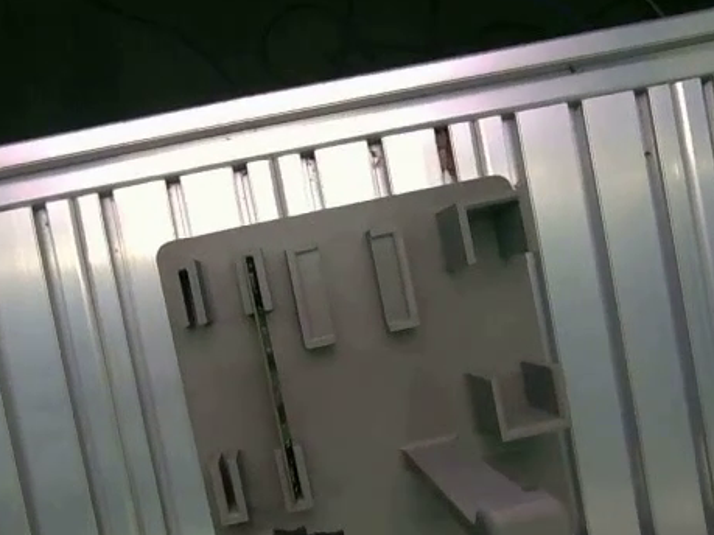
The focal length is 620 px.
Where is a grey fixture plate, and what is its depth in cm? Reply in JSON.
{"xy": [399, 406], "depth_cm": 35.3}
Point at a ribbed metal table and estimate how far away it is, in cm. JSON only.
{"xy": [56, 453], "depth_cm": 36.2}
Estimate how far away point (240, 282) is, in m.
0.333
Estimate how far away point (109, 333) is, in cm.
36.1
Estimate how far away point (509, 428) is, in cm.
31.8
